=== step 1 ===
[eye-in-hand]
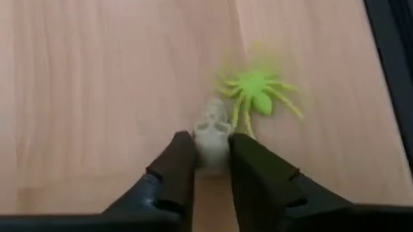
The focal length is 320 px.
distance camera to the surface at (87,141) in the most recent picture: 12 centimetres
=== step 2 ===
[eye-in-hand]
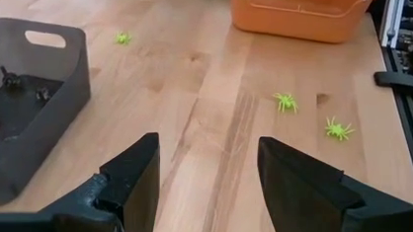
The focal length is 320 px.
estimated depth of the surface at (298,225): 8 centimetres
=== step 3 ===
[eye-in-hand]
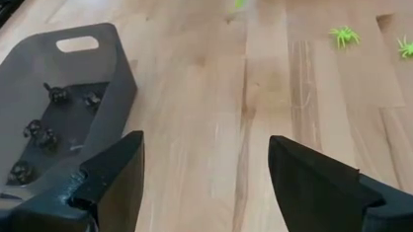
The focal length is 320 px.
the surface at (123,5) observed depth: 53 centimetres
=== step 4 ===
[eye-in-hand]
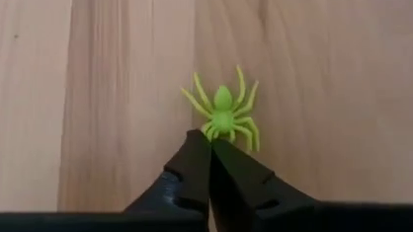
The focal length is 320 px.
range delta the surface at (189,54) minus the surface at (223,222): 2 centimetres
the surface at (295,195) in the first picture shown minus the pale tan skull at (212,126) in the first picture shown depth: -4 centimetres
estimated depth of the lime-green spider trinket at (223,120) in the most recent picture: 10 centimetres
